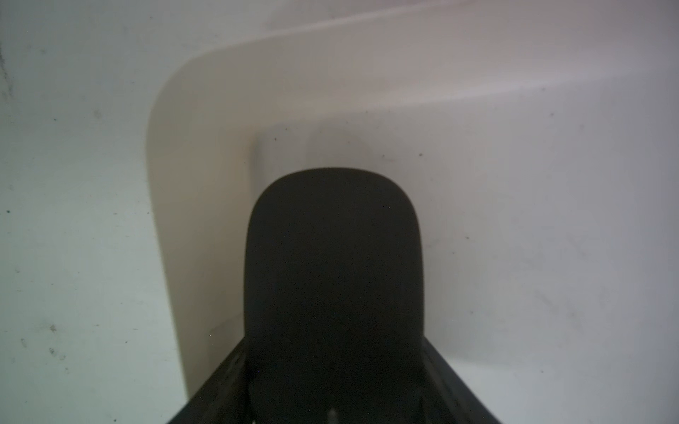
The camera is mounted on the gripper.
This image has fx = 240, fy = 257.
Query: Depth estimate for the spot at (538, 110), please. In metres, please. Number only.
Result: 0.081
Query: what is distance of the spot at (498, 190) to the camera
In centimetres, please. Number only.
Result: 8.9
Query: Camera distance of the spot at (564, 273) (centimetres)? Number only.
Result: 8.9
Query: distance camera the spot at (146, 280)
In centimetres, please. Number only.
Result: 12.4
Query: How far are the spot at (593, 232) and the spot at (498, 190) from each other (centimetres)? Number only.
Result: 3.5
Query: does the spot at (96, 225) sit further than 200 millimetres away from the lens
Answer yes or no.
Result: no
